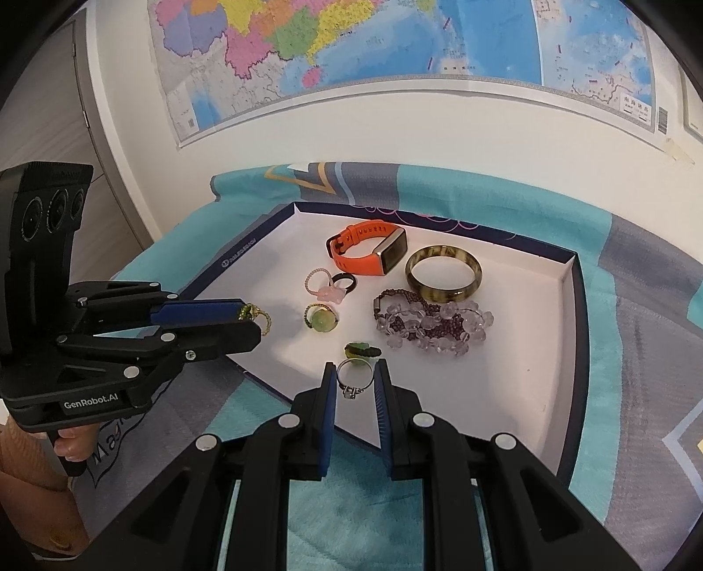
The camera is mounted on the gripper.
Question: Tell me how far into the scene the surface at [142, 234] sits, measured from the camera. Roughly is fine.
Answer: 105 cm.

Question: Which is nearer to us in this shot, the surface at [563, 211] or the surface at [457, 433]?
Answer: The surface at [457, 433].

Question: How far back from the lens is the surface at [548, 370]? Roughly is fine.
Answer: 13 cm.

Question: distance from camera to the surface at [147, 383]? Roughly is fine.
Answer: 8 cm.

